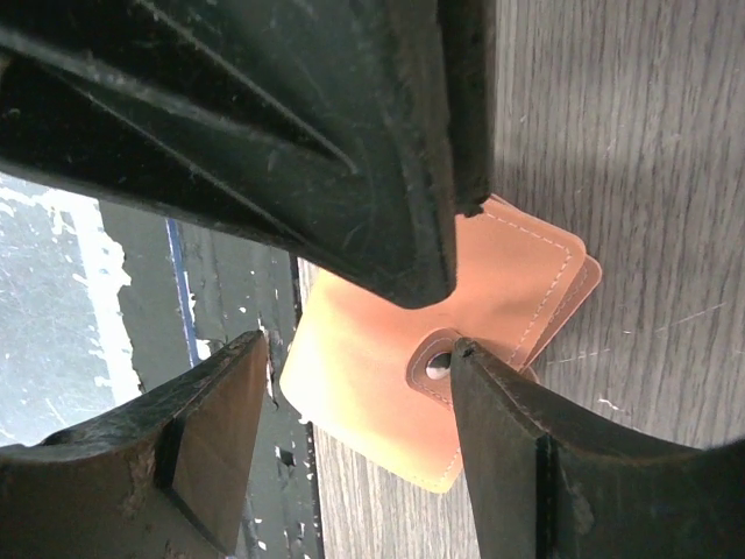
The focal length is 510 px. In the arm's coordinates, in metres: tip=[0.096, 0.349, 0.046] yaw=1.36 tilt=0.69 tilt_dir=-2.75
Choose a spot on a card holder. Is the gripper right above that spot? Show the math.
Card holder: pixel (360, 387)
Where the gripper would land: (364, 339)
Offset right in the picture: about -0.002 m
Offset up in the picture: about -0.017 m
Picture right, in the arm's axes = (cos(yaw), sin(yaw)) = (cos(1.36), sin(1.36)) = (0.209, 0.978)
Picture up, in the arm's axes = (-sin(yaw), cos(yaw)) = (-0.978, 0.209)
Move = offset right * picture right + offset up * picture up = -0.002 * (0.209, 0.978) + (-0.017) * (-0.978, 0.209) = (0.016, -0.006) m
New position = tip + move = (0.096, 0.349) + (0.016, -0.006) = (0.112, 0.343) m
Length of the move = sqrt(0.016^2 + (-0.006)^2) = 0.017 m
Lined up (within 0.02 m)? 0.017 < 0.02, so yes
